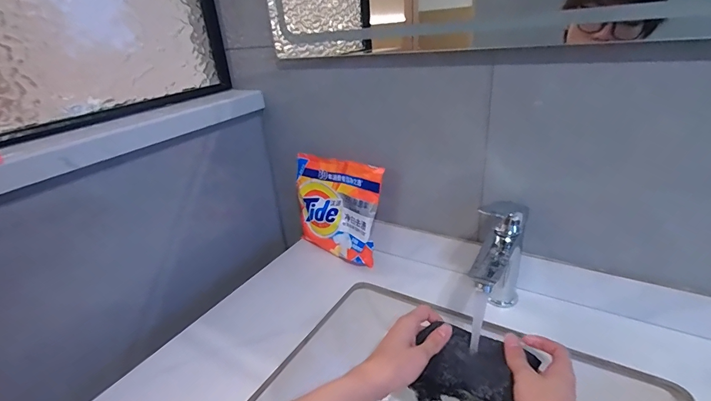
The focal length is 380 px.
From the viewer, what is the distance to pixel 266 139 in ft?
2.496

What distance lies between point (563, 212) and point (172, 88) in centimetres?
68.5

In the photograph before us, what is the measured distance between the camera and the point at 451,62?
1.740 ft

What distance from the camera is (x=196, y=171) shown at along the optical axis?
2.156 feet

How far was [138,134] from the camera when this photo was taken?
0.532m

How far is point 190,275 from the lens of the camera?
685mm

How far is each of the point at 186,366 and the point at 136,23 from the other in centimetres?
54.1

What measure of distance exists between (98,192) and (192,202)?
165mm

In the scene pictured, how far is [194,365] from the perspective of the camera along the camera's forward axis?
1.694 ft

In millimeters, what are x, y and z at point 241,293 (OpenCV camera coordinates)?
(-199, 161, 642)

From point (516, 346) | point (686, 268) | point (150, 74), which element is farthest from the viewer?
point (150, 74)

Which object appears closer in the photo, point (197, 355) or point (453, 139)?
point (197, 355)

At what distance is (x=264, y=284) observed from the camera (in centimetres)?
66.0

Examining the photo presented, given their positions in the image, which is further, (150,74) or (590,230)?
(150,74)

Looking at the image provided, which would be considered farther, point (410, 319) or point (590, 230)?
point (590, 230)

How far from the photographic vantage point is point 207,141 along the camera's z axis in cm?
65.2

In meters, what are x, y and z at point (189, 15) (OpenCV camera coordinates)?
(-0.305, -0.338, 0.682)

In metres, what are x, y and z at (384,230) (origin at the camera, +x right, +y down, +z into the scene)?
(0.053, 0.056, 0.706)

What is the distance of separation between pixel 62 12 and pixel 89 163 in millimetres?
232

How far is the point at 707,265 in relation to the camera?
498 millimetres

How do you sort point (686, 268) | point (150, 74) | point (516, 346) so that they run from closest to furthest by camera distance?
point (516, 346) → point (686, 268) → point (150, 74)

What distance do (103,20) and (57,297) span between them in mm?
416

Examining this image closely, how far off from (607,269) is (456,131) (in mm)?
297
